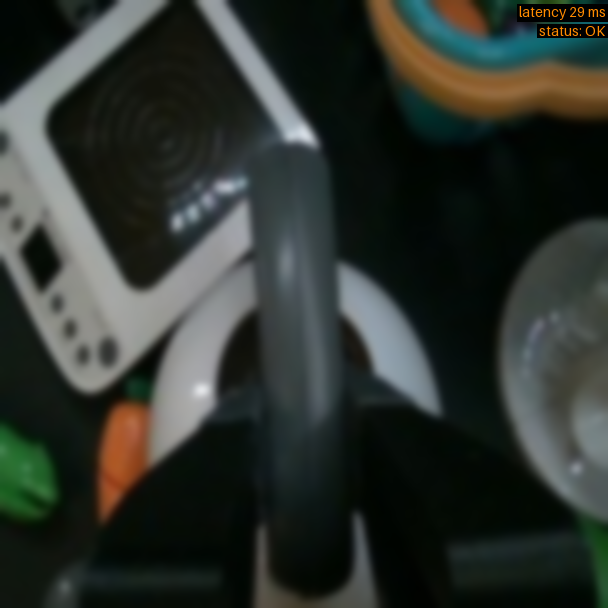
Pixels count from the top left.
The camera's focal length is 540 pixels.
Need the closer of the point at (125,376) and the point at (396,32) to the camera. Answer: point at (396,32)
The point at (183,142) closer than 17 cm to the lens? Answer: No
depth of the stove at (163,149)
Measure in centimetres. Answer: 32.0
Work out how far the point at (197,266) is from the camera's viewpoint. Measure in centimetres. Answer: 30.4
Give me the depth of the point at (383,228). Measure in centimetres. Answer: 34.2
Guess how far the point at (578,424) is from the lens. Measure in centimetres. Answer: 30.4
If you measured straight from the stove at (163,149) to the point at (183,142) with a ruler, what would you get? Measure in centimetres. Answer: 1.3
